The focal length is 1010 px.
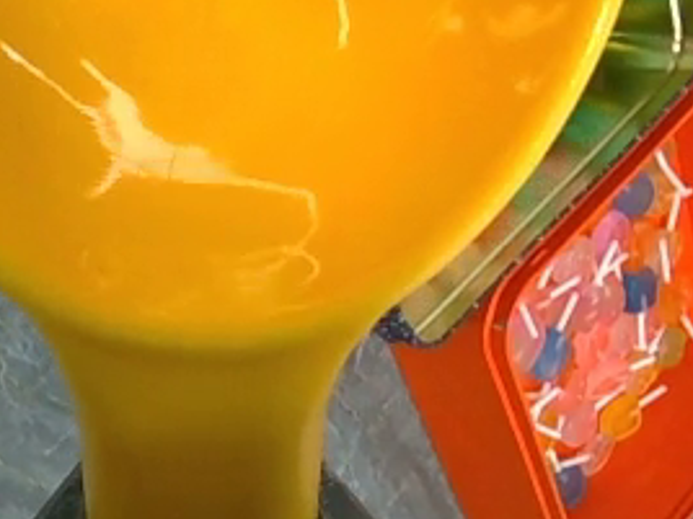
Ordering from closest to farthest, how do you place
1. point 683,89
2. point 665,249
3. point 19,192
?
point 19,192, point 683,89, point 665,249

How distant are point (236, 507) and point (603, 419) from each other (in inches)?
16.47

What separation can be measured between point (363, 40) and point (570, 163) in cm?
30.7

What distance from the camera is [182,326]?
0.250ft

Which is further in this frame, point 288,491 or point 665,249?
point 665,249

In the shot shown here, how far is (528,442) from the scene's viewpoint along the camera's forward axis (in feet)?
1.19

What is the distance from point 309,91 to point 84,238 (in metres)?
0.02

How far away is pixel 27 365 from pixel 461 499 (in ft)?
0.72

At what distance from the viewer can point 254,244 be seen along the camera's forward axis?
75 millimetres

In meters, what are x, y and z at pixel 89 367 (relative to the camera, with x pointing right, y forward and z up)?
(-0.021, 0.080, -0.009)

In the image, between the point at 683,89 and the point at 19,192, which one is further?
the point at 683,89

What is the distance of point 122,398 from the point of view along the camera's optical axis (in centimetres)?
8.2

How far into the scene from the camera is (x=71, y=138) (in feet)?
0.23

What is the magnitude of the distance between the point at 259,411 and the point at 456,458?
1.100 feet

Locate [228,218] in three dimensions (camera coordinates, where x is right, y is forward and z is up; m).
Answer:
(-0.009, 0.074, 0.003)

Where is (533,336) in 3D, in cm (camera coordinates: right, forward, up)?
(7.4, 41.6, -3.2)

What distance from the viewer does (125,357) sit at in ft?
0.26

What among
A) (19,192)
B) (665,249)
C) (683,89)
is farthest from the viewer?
(665,249)

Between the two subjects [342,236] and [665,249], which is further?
[665,249]

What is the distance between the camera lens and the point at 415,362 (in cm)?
37.9

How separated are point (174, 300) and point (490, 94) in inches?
1.08

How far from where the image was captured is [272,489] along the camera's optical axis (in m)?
0.09

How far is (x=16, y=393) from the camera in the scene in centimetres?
27.8
